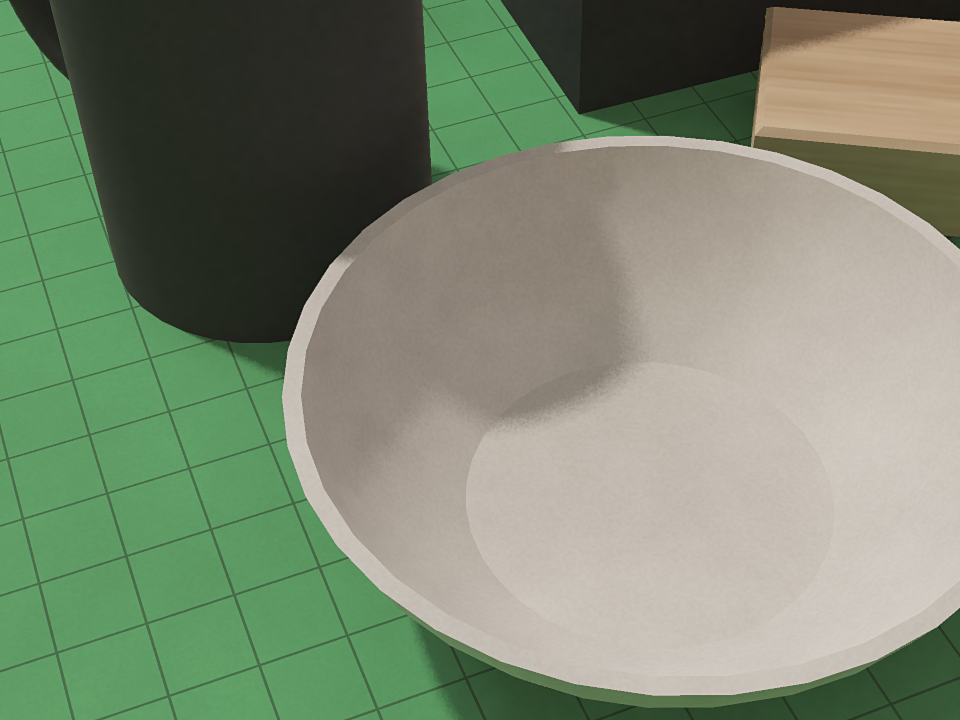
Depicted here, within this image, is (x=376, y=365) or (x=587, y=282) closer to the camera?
(x=376, y=365)

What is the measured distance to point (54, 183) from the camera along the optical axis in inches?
13.65

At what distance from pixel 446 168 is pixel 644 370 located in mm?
76

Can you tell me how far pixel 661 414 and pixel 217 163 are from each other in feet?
0.30

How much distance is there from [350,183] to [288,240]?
0.02m

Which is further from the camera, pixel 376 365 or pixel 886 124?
pixel 886 124

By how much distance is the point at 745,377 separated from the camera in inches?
11.64

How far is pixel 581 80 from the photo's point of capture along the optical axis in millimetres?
353

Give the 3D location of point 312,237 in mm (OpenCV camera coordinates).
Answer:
(-31, -23, 295)

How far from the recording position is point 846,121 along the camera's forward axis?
0.32 m

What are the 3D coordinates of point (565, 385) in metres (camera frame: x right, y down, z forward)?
(0.016, 0.005, 0.296)

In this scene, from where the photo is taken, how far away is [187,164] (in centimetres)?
28.0

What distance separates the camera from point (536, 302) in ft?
0.98

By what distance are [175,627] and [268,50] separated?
0.319ft

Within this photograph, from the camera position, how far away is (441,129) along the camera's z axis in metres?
0.36

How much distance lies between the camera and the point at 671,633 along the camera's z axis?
10.14 inches

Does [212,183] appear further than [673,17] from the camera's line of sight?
No
